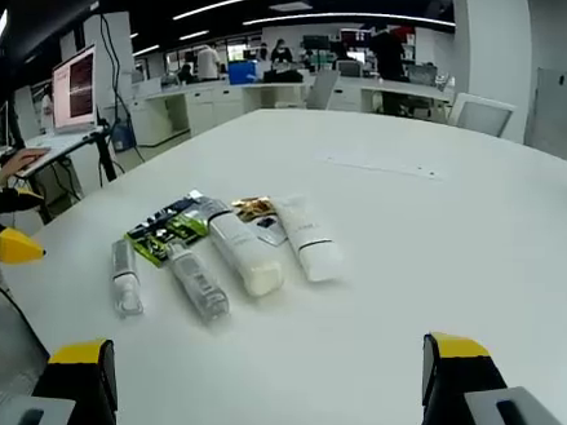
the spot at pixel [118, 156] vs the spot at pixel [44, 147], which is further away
The spot at pixel [118, 156].
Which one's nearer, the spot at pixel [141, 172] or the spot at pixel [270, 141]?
The spot at pixel [141, 172].
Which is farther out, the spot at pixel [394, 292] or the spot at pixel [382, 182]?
The spot at pixel [382, 182].
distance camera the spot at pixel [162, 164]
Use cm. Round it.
About 66 cm.
